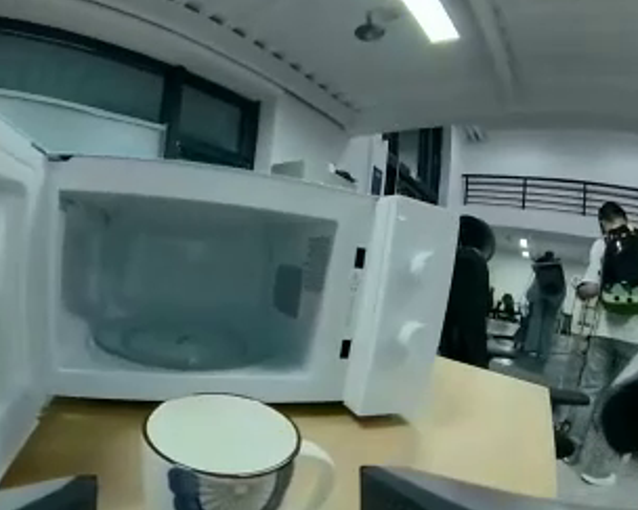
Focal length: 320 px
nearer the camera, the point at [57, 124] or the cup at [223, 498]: the cup at [223, 498]
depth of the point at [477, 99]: 3.034 metres
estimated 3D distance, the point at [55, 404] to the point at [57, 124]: 2.378 metres
